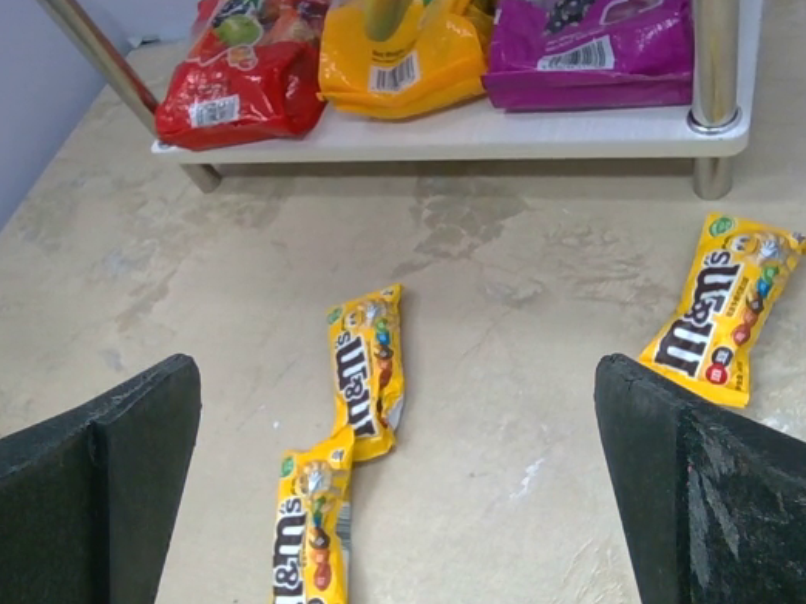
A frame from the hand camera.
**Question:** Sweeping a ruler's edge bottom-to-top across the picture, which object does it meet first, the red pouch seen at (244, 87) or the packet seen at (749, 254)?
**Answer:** the packet

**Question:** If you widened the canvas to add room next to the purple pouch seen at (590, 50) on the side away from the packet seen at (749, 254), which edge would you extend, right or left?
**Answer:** left

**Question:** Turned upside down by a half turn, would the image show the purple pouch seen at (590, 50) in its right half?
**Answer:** no

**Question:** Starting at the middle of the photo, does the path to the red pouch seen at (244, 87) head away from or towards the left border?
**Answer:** towards

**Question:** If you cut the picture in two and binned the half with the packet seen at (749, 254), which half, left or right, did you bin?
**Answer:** right

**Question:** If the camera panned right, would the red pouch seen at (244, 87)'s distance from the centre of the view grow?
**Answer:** yes

